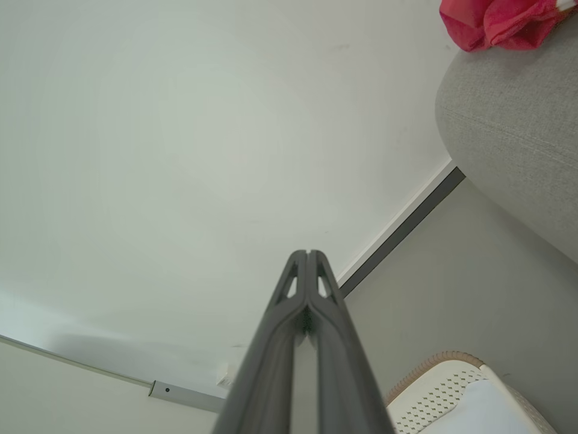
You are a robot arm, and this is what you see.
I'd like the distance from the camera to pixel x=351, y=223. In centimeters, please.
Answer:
76.9 cm.
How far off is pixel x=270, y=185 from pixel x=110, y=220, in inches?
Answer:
16.1 in.
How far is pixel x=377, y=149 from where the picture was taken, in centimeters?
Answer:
67.3 cm.
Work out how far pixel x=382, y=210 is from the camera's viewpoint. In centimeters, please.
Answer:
75.0 cm.
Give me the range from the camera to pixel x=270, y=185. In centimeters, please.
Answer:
71.6 cm.
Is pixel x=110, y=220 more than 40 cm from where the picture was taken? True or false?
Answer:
True.
